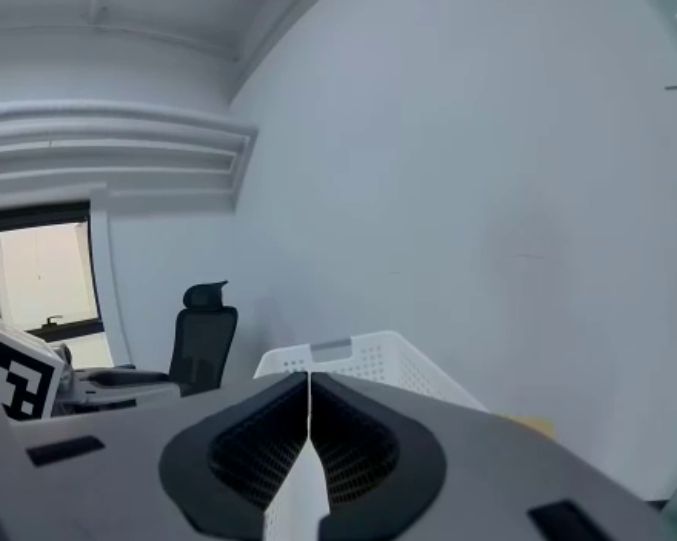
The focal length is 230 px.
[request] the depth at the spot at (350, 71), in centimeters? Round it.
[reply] 85 cm.
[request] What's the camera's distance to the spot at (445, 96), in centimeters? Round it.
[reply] 66 cm.
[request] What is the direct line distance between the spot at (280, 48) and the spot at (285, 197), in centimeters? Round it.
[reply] 102 cm.
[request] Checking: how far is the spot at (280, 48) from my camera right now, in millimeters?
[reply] 1092 mm.
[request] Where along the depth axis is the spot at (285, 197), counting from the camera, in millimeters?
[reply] 1263 mm.
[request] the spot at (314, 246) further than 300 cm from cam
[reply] Nope.
